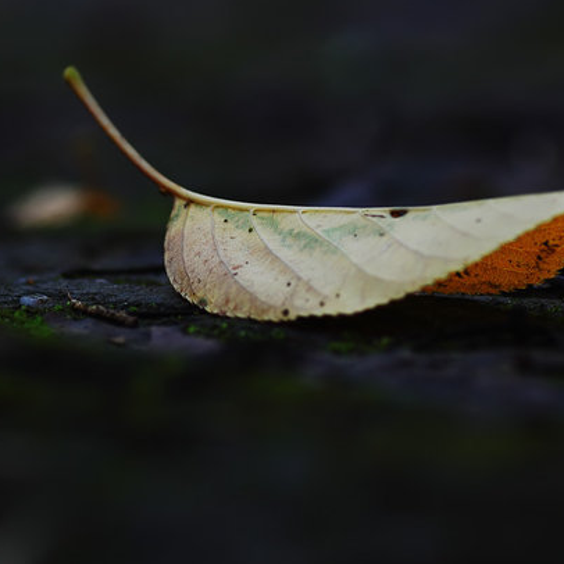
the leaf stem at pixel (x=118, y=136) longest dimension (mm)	19
